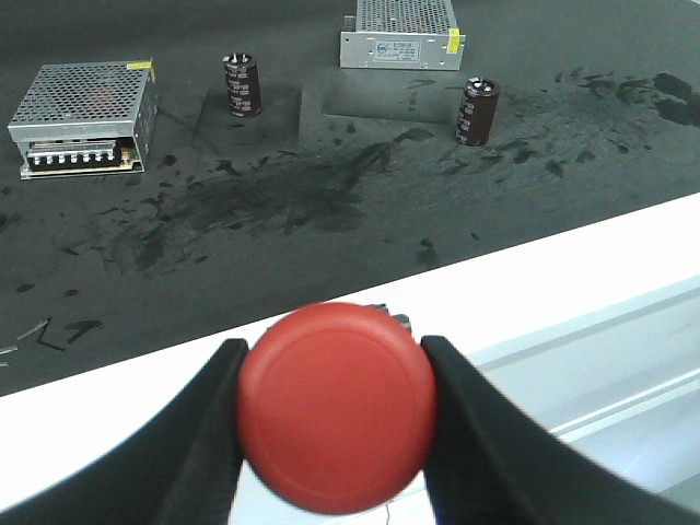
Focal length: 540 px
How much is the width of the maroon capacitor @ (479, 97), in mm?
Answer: 30mm
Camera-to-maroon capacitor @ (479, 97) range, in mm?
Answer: 450mm
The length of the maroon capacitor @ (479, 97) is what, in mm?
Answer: 55mm
